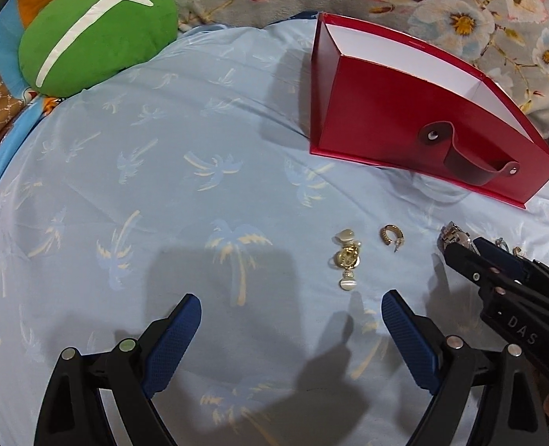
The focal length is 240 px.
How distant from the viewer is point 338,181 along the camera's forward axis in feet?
0.613

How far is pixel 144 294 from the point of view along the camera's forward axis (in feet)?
0.426

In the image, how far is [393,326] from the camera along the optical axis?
92 mm

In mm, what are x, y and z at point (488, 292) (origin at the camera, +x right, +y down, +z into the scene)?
(123, 40, 94)

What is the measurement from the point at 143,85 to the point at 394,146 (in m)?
0.337

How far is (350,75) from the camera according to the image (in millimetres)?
138

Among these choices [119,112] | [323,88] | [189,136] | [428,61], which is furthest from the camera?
[428,61]

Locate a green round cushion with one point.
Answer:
(93, 29)

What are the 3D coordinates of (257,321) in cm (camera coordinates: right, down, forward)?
(-1.0, 5.5, 12.8)

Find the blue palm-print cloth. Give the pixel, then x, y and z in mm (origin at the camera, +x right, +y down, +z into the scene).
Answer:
(171, 205), at (-75, -13, 165)

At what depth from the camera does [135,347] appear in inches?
2.59

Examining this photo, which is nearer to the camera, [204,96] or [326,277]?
[326,277]

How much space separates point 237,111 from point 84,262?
0.654 ft

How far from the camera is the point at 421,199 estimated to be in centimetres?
18.4

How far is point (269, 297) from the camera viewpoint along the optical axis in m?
0.135

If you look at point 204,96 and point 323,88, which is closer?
point 323,88

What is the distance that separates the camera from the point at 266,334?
124 mm

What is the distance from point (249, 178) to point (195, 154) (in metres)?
0.056

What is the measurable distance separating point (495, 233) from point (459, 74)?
312mm
